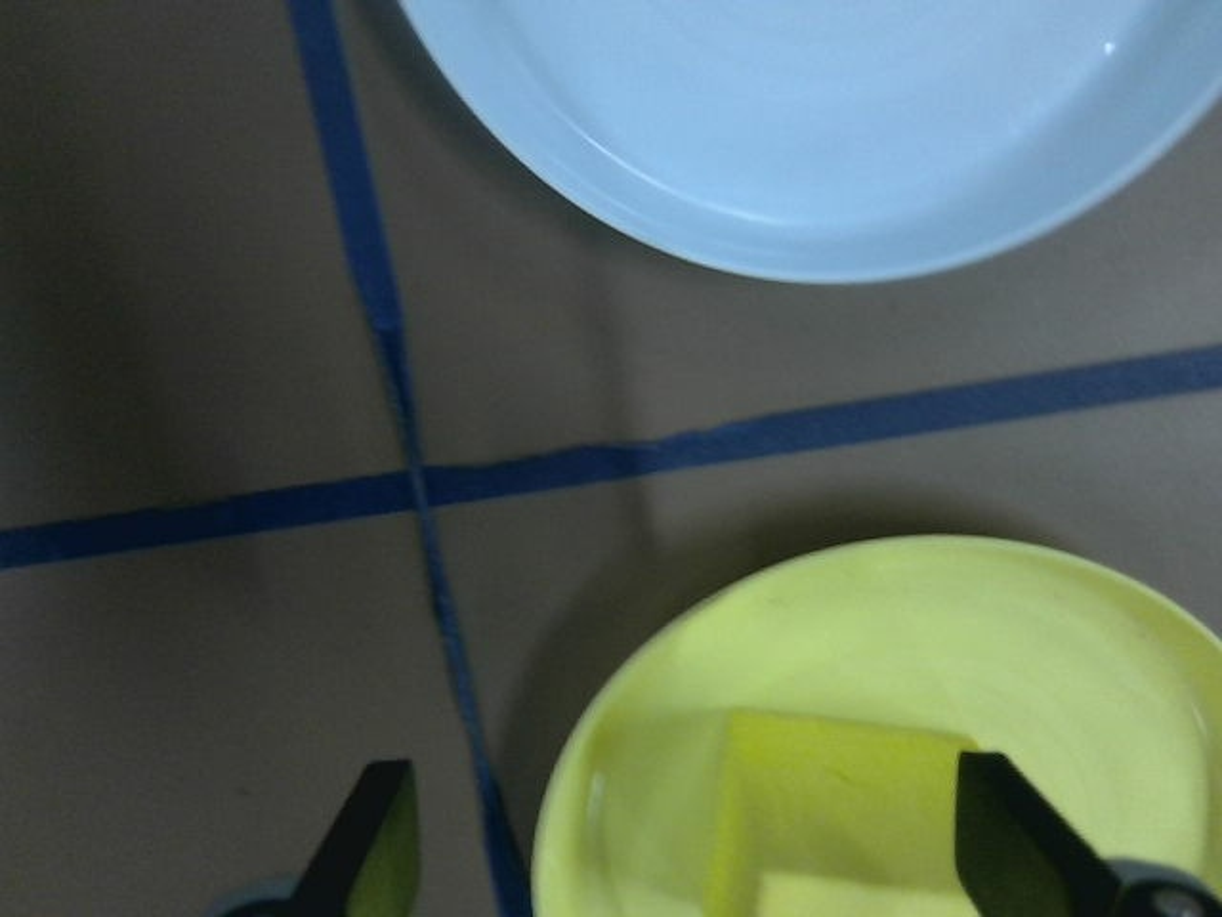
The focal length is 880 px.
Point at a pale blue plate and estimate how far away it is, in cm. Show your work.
Position in the image: (820, 136)
Endpoints: (501, 142), (1175, 142)
Size in the image = 1175 − 501 = 674 px
Real size ≈ 13.9 cm
Depth = focal length × real size ÷ size in the image = 880 × 13.9 ÷ 674 = 18.1 cm
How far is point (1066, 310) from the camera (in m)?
0.201
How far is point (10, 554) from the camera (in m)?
0.226
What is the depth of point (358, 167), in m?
0.199
